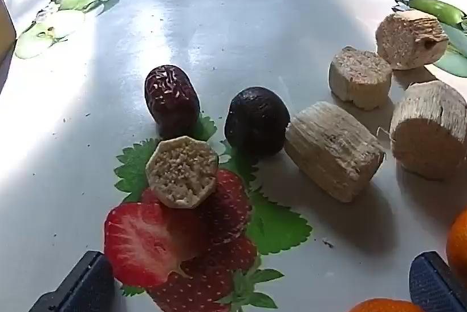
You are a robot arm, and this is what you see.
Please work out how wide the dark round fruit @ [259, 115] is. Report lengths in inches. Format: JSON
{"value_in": 0.9}
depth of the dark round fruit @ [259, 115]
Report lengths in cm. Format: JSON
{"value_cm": 12.4}
